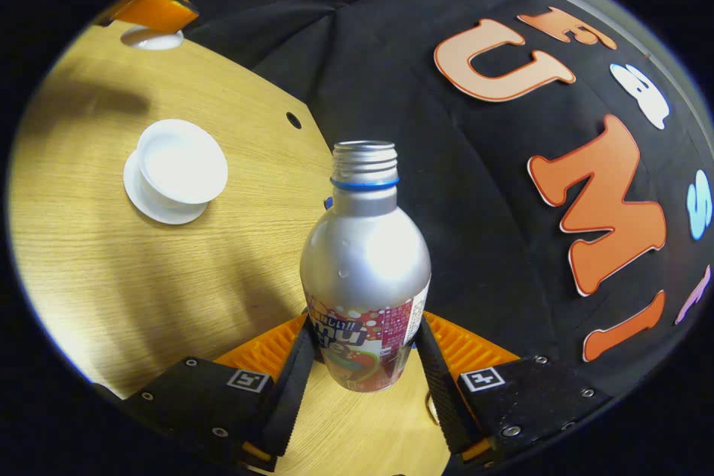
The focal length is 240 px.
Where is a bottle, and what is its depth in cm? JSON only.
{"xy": [366, 265], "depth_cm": 8.6}
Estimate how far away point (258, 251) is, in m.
0.23
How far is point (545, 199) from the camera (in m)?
0.30
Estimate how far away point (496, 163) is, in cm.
34.2
